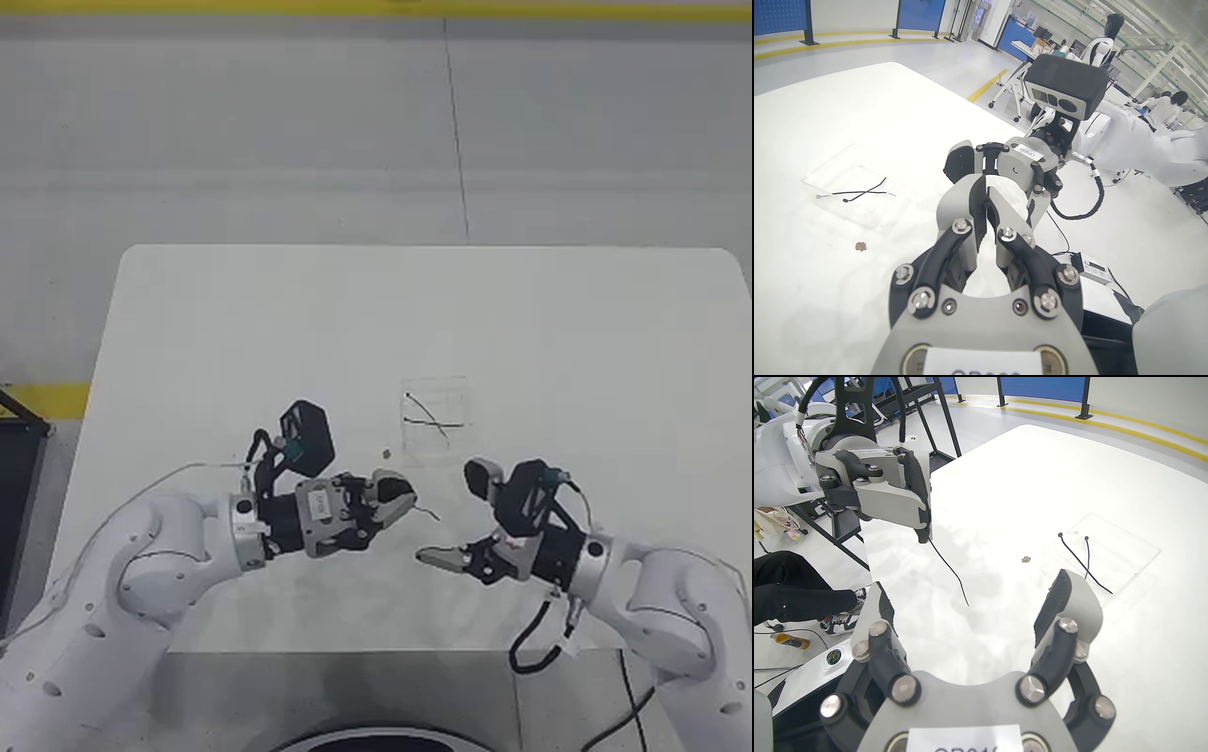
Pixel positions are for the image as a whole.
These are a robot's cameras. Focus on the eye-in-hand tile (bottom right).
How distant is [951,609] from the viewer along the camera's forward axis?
24.7 centimetres

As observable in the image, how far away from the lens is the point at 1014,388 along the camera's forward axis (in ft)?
5.707

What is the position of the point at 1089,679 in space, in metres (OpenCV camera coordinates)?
(0.049, 0.051, 0.071)

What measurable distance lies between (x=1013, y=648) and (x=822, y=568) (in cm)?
158.7

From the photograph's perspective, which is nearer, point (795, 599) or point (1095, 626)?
point (1095, 626)

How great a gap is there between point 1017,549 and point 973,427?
7.747 feet

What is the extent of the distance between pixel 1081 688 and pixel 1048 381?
2.315 metres

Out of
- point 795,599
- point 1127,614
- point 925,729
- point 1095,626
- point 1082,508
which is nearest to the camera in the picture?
point 925,729

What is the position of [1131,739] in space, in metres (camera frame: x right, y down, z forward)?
(0.140, 0.157, 0.132)

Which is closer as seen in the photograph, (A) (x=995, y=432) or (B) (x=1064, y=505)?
(B) (x=1064, y=505)

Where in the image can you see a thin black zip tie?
[950,567]

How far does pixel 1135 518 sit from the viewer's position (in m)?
0.253

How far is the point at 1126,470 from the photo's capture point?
30.9 cm

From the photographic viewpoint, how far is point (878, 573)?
1.059 ft

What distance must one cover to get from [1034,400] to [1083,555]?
2417 millimetres

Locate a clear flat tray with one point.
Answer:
[1144,550]

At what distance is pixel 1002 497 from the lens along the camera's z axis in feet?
1.164

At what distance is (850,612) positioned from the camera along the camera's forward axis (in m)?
0.921

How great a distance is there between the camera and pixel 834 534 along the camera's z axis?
2.514 ft
